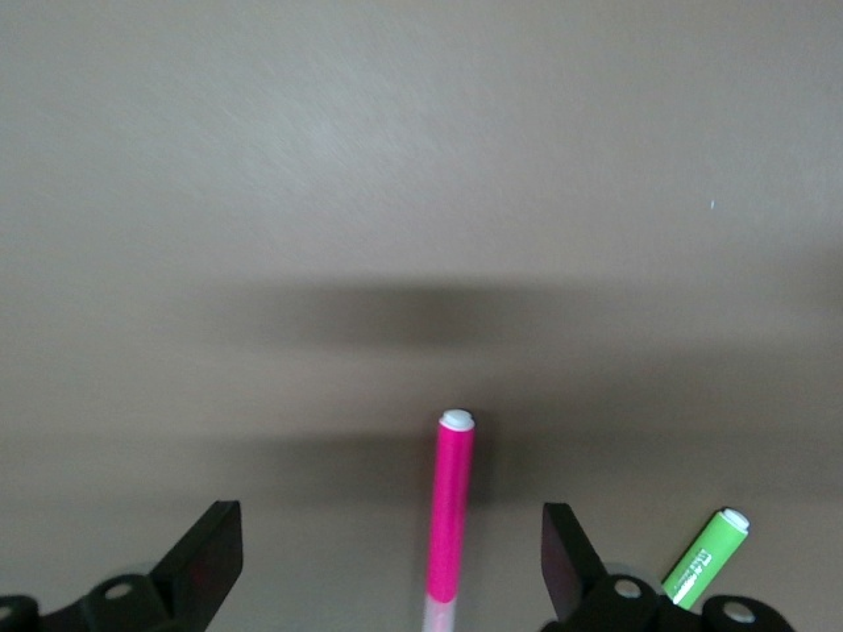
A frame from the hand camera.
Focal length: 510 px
How far forward until the jaws are level with the pink marker seen at (455, 440)? In cm, please.
Answer:
7.1 cm
Alignment to the pink marker seen at (455, 440), two components please: lateral and vertical. In cm, please.
Answer:
2.4 cm right; 0.2 cm up
